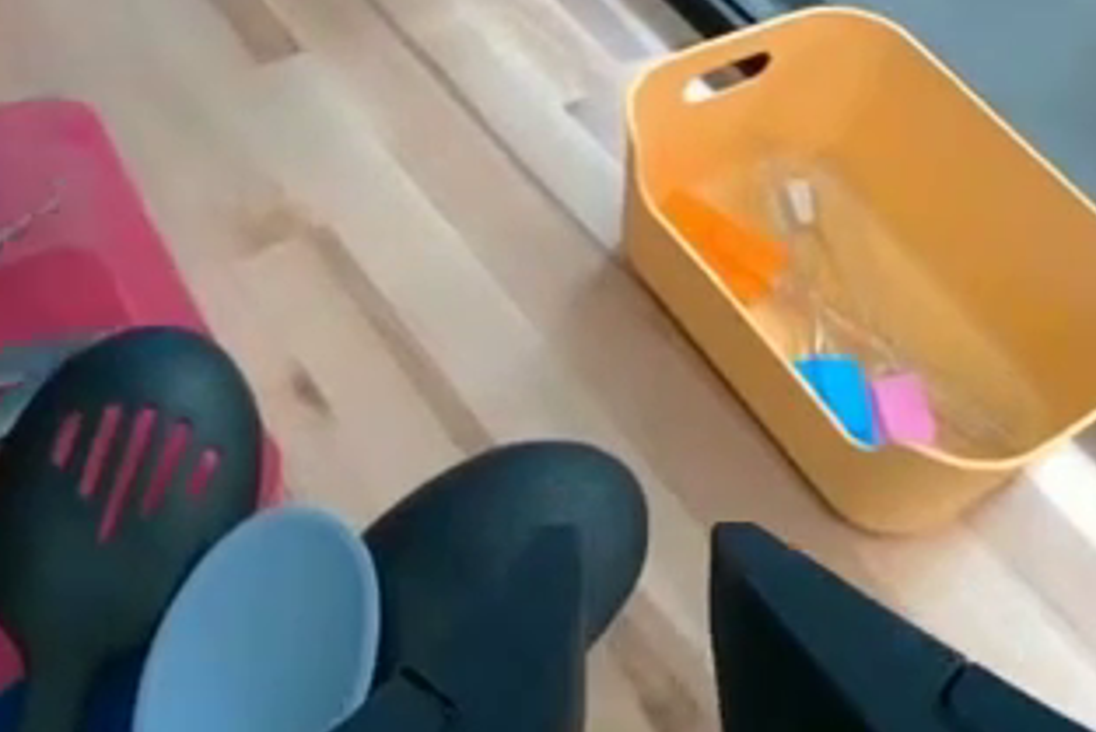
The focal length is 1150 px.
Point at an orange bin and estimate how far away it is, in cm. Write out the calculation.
Pixel: (1090, 292)
Edges: (707, 42), (1049, 450)
Size in pixels = √((1049 - 707)² + (450 - 42)²) = 532 px
True size ≈ 21.3 cm
Depth = focal length × true size / size in pixels = 1150 × 21.3 / 532 = 46.0 cm
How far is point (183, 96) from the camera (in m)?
0.499
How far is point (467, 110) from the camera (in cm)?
52.2
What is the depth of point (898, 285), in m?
0.494
